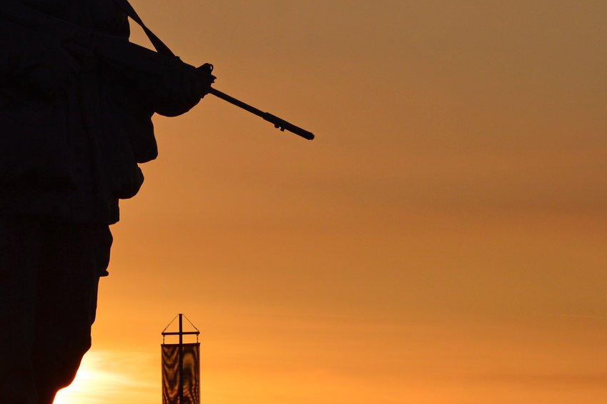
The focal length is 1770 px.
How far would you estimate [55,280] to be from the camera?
9.11 meters

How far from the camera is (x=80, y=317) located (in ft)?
30.0

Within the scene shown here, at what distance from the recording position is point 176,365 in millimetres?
35011

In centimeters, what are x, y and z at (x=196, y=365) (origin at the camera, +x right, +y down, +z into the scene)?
(-211, 322, 3519)

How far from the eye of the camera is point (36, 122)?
876cm

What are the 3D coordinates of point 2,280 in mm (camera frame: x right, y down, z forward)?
(-1482, 386, 8765)

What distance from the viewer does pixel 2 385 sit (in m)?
8.77

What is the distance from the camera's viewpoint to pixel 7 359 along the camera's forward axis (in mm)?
8754

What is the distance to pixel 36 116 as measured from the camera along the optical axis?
28.8 ft

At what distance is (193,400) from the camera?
3522 centimetres

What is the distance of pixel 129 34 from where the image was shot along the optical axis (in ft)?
30.8
